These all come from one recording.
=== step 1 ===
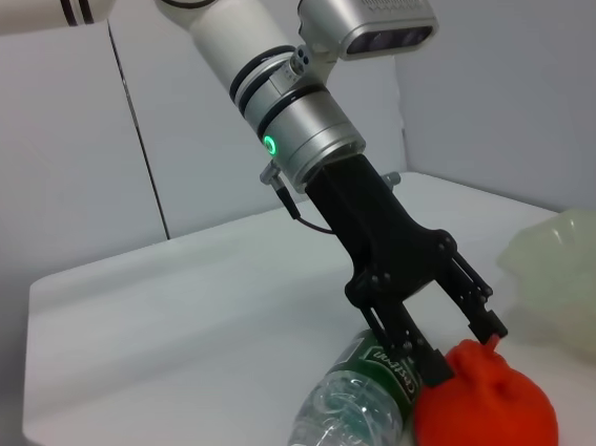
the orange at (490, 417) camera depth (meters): 0.358
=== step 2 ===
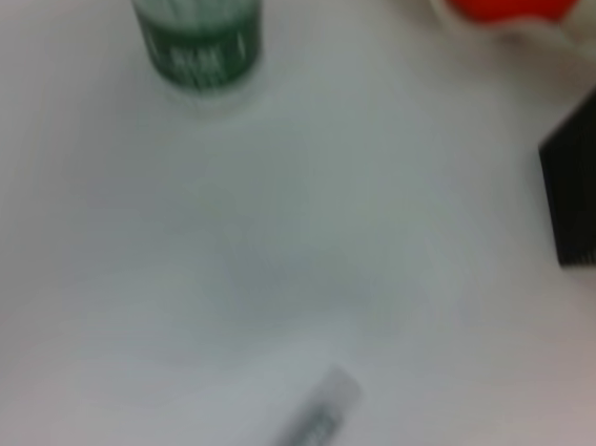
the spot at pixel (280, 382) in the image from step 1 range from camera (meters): 0.518
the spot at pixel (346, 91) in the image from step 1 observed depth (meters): 0.979
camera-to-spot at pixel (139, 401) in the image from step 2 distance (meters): 0.301
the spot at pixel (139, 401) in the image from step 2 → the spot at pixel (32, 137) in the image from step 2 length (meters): 0.156
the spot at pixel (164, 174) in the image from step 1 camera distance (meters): 0.922
